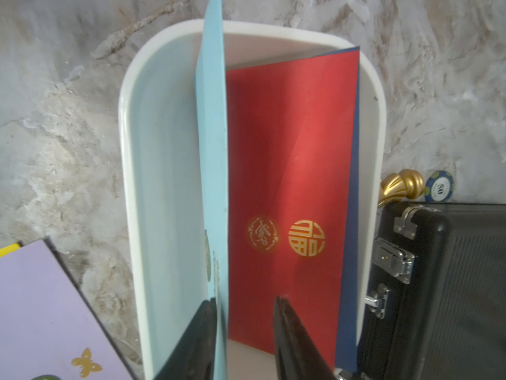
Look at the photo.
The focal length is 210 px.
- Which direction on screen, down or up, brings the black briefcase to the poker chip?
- Up
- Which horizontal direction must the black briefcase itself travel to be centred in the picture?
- Left
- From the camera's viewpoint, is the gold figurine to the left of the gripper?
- No
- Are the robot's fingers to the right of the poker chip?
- No
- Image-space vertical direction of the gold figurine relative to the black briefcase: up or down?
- Up
